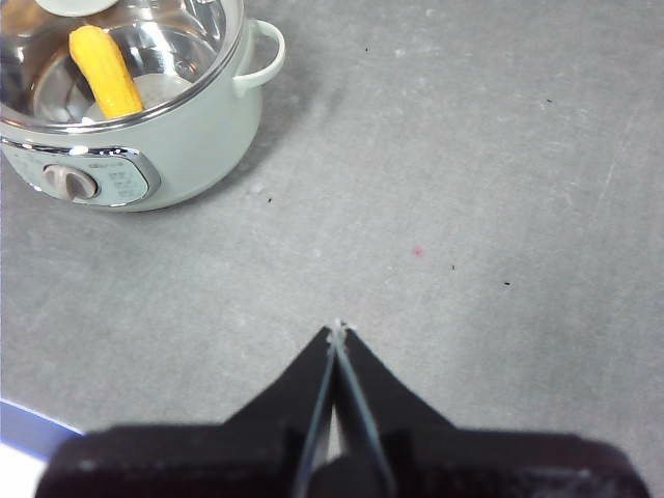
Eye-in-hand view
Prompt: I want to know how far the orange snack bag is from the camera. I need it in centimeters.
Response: not found

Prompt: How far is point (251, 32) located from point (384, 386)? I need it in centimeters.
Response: approx. 39.4 centimetres

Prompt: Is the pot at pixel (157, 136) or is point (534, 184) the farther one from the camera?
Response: point (534, 184)

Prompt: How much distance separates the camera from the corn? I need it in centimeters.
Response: approx. 43.2 centimetres

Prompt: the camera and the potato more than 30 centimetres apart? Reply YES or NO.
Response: potato not visible

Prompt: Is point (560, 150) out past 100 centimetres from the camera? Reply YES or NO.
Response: NO

